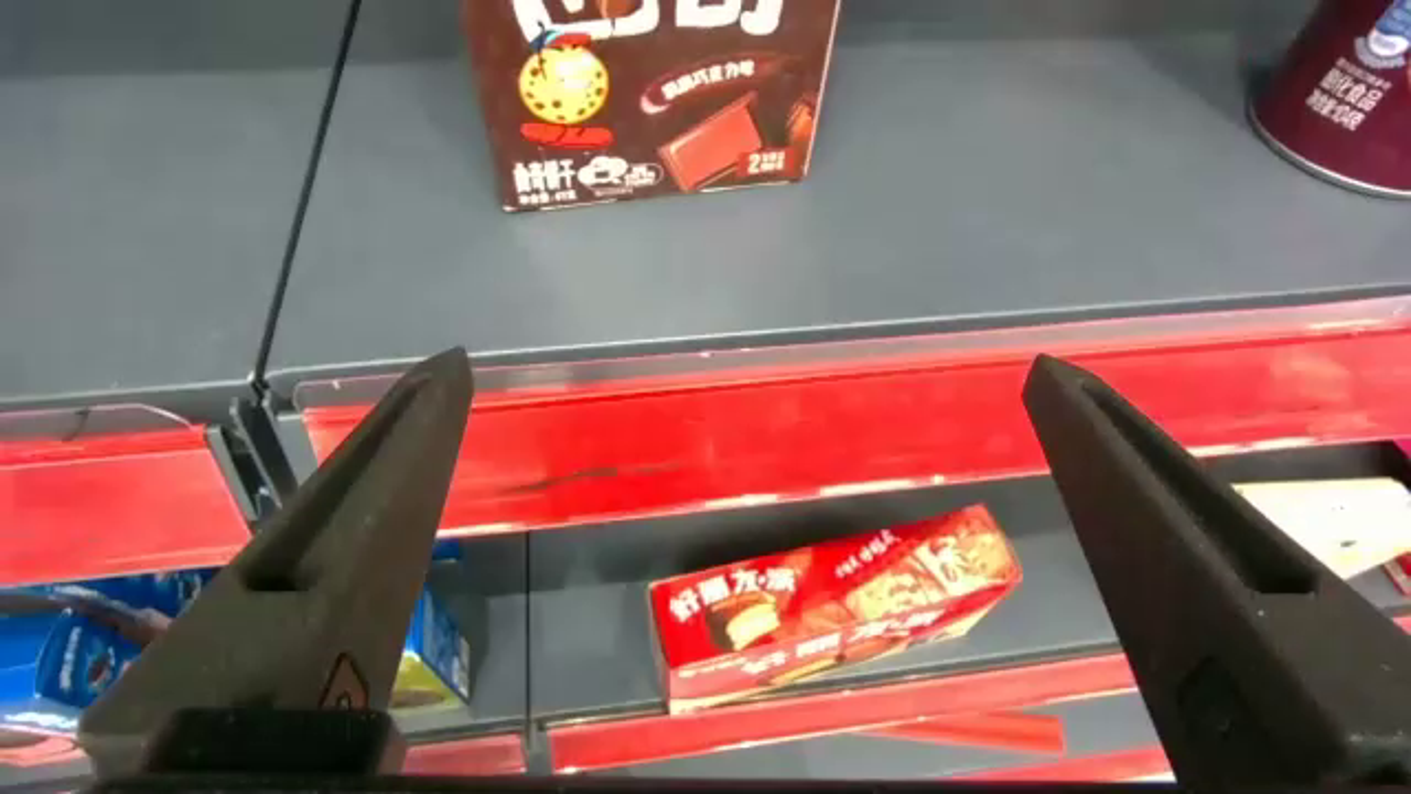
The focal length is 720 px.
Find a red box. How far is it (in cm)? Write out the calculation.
Position in the image: (834, 607)
Edges: (662, 650), (1017, 561)
Span in pixels = √((1017 − 662)² + (650 − 561)²) = 366 px
Real span ≈ 24.2 cm
Depth = focal length × real span ÷ span in pixels = 720 × 24.2 ÷ 366 = 47.6 cm
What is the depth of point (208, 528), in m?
0.19
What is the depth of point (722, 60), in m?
0.18
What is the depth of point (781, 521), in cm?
60.0
